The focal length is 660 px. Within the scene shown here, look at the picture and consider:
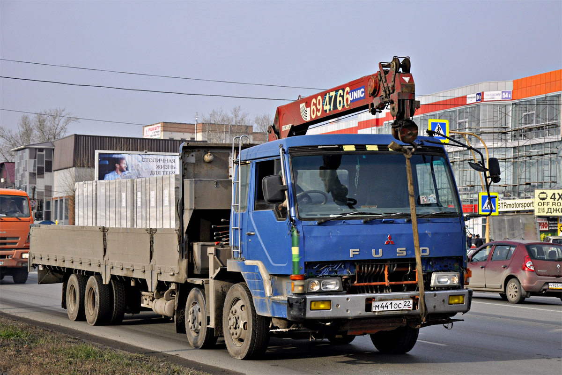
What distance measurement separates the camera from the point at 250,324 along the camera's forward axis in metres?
7.91

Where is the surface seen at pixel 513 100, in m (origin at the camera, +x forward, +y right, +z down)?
(52.59, 18.65, -6.95)

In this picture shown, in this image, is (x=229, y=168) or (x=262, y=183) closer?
(x=262, y=183)

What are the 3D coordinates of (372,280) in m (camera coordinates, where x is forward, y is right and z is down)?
(7.31, 1.01, 1.03)

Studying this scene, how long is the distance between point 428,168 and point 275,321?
8.47 ft

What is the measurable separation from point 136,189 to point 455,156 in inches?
1948

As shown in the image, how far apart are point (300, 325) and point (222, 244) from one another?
213 cm

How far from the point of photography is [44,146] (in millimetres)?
67625

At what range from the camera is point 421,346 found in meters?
9.76

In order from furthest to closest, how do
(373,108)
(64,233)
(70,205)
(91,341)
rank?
(70,205), (64,233), (91,341), (373,108)

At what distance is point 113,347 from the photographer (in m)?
9.65

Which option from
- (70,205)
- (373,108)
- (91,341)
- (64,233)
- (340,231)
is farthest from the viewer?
(70,205)

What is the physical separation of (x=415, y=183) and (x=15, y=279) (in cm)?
2013

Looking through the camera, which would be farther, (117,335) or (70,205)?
(70,205)

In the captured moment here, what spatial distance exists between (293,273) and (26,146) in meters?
65.9

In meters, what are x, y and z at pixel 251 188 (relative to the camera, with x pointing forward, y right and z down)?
(8.26, -0.37, 0.01)

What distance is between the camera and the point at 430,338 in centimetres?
1058

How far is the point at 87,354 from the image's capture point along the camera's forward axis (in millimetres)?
8141

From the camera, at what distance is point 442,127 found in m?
27.1

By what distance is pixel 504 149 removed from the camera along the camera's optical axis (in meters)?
53.3

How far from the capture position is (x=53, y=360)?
26.0 feet

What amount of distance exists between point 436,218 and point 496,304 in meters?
10.1

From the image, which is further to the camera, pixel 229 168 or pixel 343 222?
pixel 229 168
